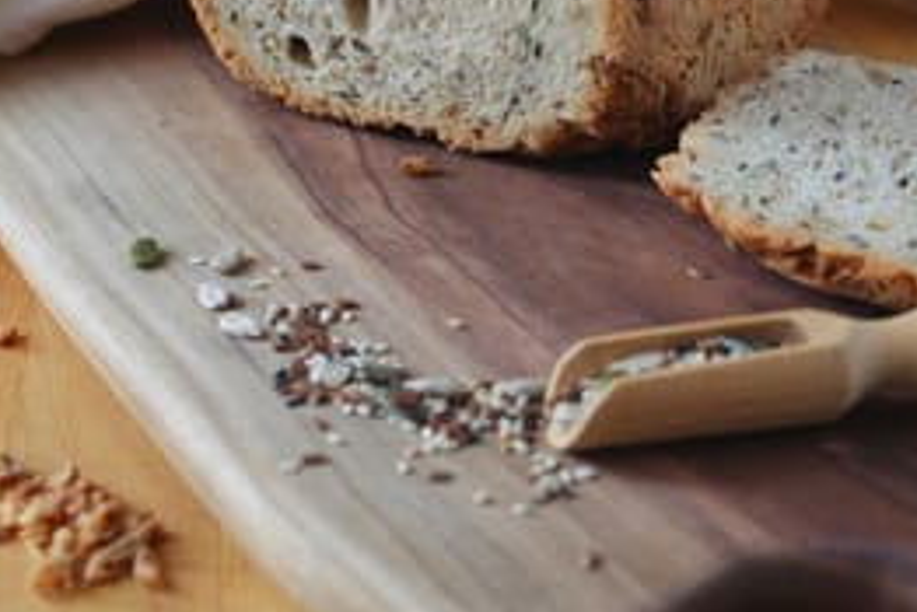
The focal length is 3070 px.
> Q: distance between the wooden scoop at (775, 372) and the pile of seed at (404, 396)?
7.7 cm.
